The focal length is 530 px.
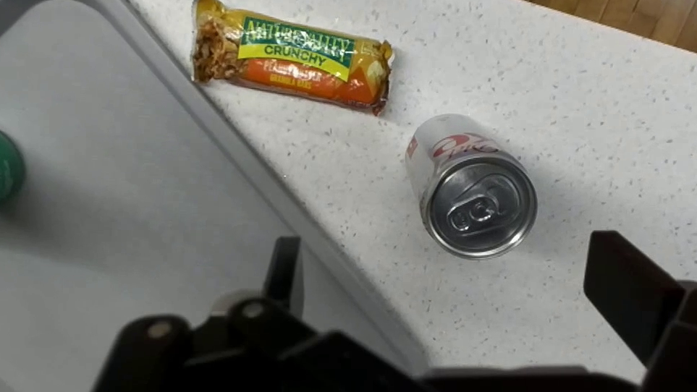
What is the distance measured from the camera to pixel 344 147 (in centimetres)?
35.3

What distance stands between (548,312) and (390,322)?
0.381 ft

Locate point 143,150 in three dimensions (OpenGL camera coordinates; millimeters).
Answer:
(-136, 30, -351)

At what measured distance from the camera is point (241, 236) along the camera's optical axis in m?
0.371

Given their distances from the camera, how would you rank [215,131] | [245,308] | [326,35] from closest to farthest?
[245,308] → [326,35] → [215,131]

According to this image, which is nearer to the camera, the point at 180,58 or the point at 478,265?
the point at 180,58

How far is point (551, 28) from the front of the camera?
326mm

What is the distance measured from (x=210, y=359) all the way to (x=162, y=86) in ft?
0.869

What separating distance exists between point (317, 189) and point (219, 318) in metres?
0.245

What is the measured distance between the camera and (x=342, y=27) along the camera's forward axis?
12.96 inches

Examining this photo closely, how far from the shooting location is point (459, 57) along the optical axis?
33.2 centimetres

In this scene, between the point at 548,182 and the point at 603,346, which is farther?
the point at 603,346

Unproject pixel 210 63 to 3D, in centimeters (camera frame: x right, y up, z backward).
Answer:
(-8.4, 8.1, -32.4)

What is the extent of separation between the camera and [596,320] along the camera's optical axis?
15.34 inches

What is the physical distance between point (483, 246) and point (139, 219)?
0.238 meters

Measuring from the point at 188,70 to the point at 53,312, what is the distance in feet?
0.696

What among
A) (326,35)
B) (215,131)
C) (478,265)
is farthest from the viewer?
(478,265)

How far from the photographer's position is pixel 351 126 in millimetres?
348

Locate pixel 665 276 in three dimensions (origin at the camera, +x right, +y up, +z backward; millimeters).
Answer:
(78, -20, -131)

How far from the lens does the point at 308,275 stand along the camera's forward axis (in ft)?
1.243

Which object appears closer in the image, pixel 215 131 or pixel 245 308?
pixel 245 308

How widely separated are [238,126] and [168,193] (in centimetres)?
6.8

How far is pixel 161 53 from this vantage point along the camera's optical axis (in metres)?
0.319
